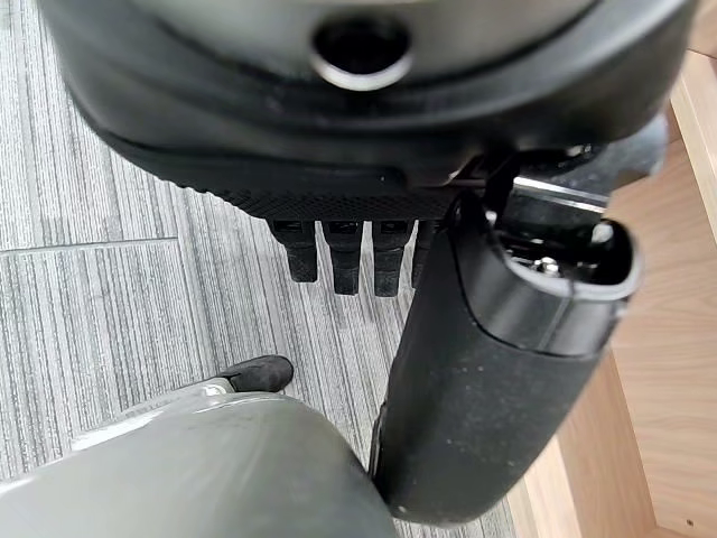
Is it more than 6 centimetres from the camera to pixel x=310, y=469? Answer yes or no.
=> yes
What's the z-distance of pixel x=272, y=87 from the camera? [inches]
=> about 1.8 inches
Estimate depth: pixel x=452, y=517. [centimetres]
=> about 9.3 centimetres
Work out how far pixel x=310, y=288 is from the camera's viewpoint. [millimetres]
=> about 626 millimetres
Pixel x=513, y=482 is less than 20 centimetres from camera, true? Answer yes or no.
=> yes
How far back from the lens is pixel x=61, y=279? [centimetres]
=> about 49.9 centimetres
